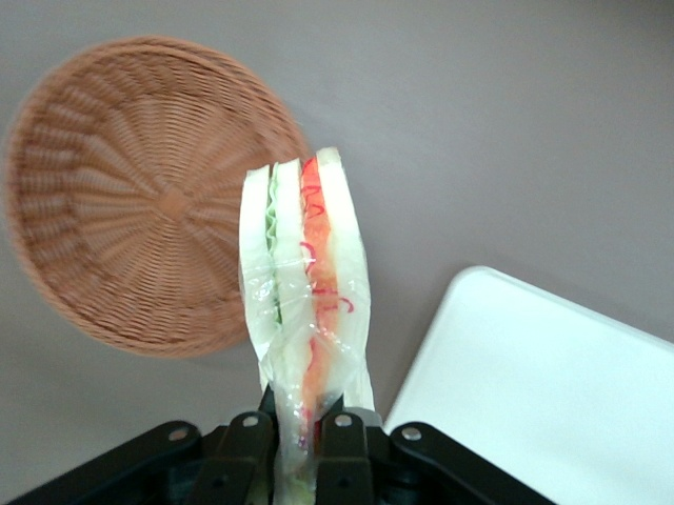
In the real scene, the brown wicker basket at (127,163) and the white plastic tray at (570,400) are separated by 54.1 cm, point to point.
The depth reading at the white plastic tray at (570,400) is 45.9 cm.
